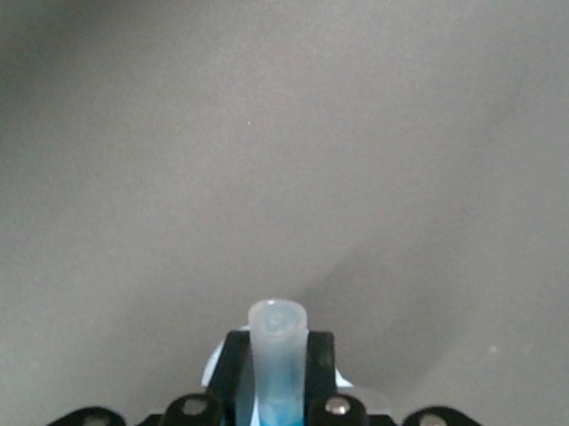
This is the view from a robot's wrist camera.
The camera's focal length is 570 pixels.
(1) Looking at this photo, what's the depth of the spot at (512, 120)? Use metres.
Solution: 0.356 m or so.
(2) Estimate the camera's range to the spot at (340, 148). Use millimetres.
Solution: 343 mm from the camera.
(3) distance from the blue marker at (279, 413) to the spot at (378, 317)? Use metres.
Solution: roughly 0.207 m
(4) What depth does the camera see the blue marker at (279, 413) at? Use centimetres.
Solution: Depth: 15.6 cm.
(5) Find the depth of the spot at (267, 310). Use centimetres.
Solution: About 15.4 cm from the camera.
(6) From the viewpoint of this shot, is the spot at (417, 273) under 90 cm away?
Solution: Yes.
